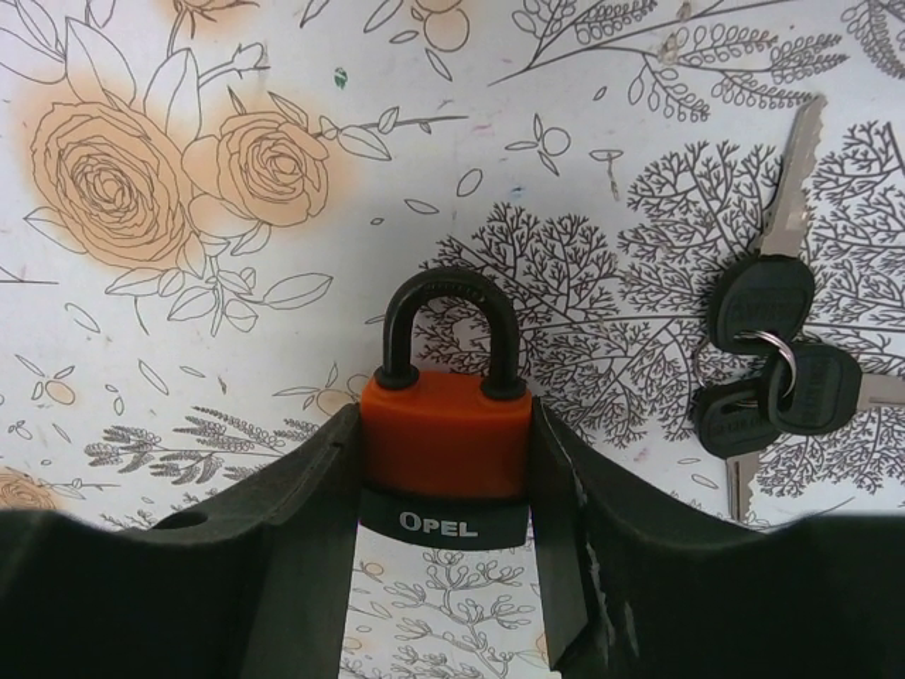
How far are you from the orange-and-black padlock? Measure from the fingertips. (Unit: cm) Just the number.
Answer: 1.9
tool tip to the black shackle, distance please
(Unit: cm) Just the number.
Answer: 4.2
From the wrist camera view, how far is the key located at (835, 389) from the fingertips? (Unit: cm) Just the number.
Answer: 9.4
